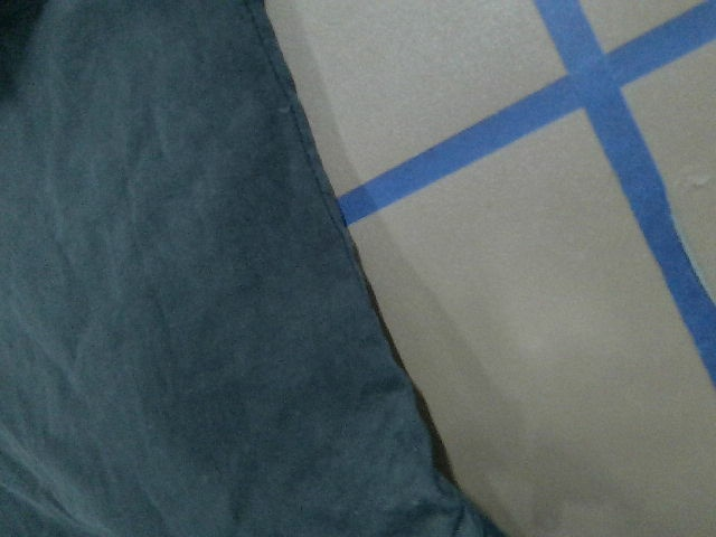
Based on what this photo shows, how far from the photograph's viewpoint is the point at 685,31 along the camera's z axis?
5.22 inches

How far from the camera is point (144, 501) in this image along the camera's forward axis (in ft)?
0.679

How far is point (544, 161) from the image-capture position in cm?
14.9

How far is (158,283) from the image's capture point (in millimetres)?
184

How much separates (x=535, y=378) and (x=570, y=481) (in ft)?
0.108

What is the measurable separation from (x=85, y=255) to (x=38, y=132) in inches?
2.14

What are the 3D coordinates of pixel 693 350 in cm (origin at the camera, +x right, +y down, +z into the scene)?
(9.1, 2.3, 14.1)

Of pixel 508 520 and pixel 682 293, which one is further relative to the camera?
pixel 508 520

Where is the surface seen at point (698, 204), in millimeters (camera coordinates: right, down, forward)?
(90, -17, 136)

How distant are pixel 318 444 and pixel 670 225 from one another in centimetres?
12.2

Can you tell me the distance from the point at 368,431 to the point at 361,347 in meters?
0.026

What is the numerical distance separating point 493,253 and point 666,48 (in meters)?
0.070

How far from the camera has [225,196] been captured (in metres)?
0.172

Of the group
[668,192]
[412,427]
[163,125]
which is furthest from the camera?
[163,125]

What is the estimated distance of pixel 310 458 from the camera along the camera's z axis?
0.549 ft

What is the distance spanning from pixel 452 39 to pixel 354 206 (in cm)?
5.9

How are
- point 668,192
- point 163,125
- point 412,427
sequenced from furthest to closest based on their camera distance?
point 163,125, point 412,427, point 668,192

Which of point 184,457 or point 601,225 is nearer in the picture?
point 601,225

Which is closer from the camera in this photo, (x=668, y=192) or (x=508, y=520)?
(x=668, y=192)

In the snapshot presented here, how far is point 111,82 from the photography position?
0.188 metres

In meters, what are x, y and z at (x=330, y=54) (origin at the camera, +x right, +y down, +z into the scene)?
(-0.009, -0.069, 0.168)

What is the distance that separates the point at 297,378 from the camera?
6.58 inches

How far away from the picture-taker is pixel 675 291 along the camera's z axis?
0.461 ft
